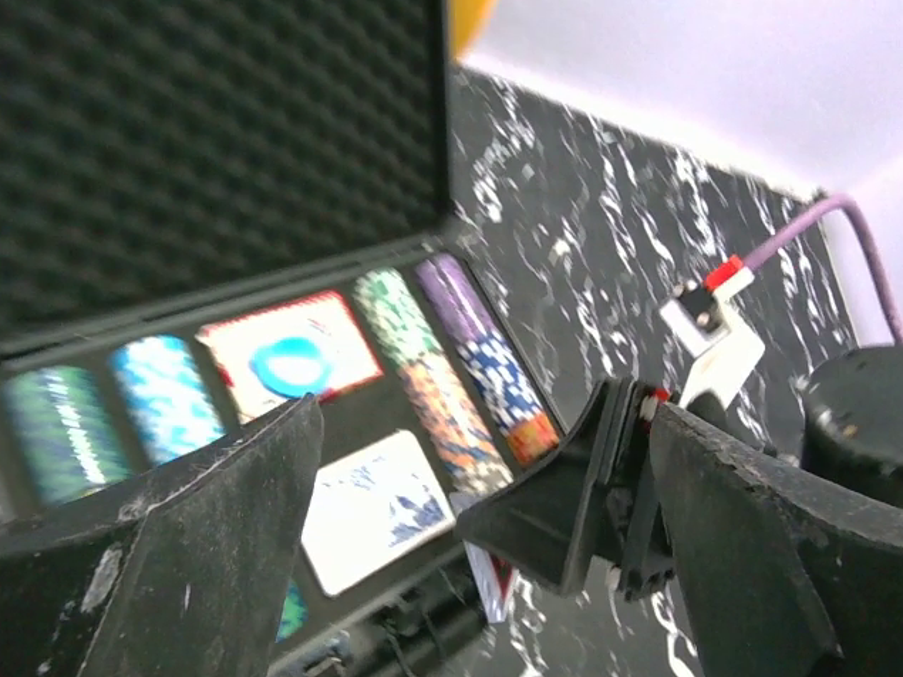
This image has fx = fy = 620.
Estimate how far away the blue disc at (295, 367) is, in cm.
37.9
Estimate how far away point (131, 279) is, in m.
0.363
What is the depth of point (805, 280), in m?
0.804
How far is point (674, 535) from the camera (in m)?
0.129
